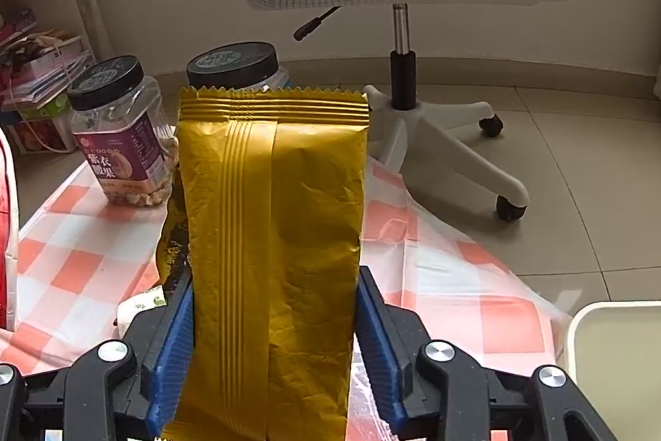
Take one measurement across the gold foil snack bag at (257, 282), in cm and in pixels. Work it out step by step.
Real span ≈ 4.5 cm
Endpoints: (193, 279), (354, 287)
Apparent span = √((354 - 193)² + (287 - 279)²) = 161 px
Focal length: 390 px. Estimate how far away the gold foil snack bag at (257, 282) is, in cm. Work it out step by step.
Distance from the camera = focal length · real span / apparent span = 390 · 4.5 / 161 = 10.9 cm
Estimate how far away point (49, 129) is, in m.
1.193
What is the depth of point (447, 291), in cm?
30.0
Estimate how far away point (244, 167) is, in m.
0.103
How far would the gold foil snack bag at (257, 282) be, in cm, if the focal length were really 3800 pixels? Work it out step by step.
Distance from the camera = focal length · real span / apparent span = 3800 · 4.5 / 161 = 106.2 cm
